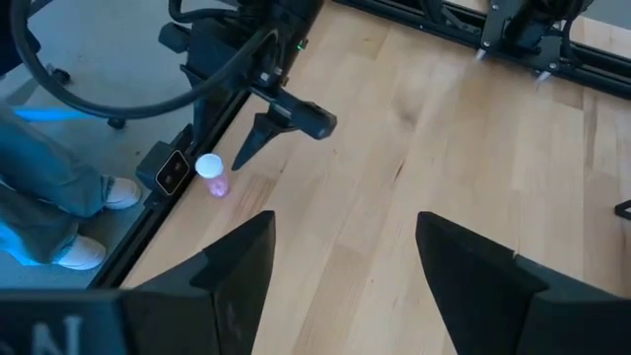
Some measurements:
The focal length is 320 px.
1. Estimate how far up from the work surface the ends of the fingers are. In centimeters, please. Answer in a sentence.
The tips are 25.9 centimeters up.
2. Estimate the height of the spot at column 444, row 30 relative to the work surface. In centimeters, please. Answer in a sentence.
Its height is 1.7 centimeters.
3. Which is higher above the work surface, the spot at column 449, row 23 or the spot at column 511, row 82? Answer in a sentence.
It's the spot at column 449, row 23.
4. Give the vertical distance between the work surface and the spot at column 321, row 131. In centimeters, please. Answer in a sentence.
Its height is 13.7 centimeters.
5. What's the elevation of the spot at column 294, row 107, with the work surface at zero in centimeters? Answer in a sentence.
It's 14.0 centimeters up.
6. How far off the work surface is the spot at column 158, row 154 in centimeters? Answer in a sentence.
Its height is 5.7 centimeters.
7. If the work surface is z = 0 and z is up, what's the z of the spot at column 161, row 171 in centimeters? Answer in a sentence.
Its height is 5.4 centimeters.
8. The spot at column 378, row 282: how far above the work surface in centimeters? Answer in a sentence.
Its height is 0.0 centimeters.
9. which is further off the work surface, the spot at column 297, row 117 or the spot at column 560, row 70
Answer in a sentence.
It's the spot at column 297, row 117.
